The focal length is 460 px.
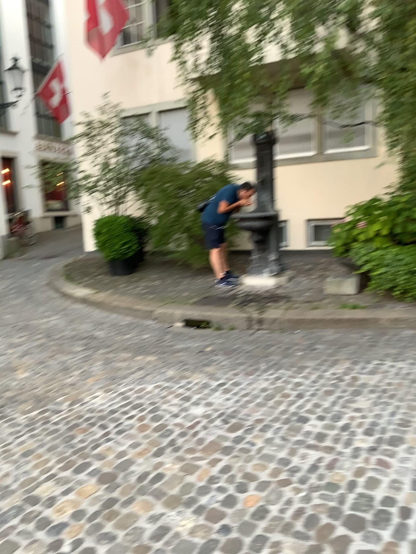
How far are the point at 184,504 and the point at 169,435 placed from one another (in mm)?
668

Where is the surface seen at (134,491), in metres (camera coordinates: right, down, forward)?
(-0.38, 1.10, 2.35)

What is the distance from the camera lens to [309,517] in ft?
6.82

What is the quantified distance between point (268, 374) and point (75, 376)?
5.29 ft

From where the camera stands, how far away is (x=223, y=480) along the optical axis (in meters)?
2.39

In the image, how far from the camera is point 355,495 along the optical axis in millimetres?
2197

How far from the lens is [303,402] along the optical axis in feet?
10.5

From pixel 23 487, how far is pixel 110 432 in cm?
61

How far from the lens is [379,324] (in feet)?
15.9

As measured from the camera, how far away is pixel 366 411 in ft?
9.85

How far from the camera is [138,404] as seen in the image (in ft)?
10.9

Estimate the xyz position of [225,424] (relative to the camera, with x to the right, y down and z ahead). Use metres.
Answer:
(0.11, 0.96, 2.96)

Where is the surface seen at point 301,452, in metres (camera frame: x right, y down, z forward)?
(0.52, 0.99, 2.59)

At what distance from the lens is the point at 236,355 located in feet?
14.1

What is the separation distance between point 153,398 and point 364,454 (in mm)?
1538

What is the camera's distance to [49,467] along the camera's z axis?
103 inches

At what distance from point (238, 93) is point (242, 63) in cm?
47
